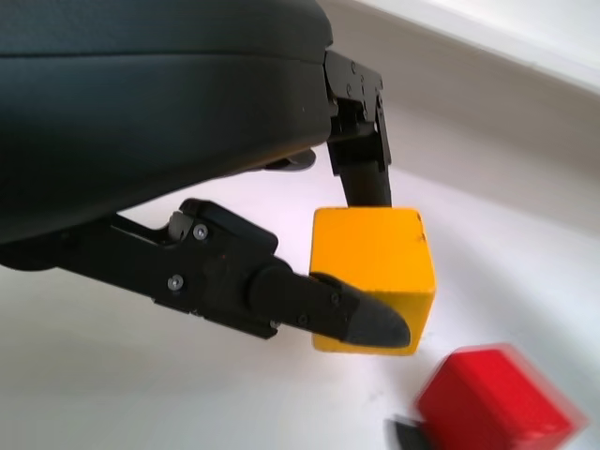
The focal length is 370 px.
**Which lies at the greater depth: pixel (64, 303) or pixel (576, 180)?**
I think pixel (576, 180).

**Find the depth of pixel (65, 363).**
The depth is 0.162 metres.

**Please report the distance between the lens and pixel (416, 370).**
It's about 0.225 metres away.

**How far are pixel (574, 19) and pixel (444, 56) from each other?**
0.195 metres

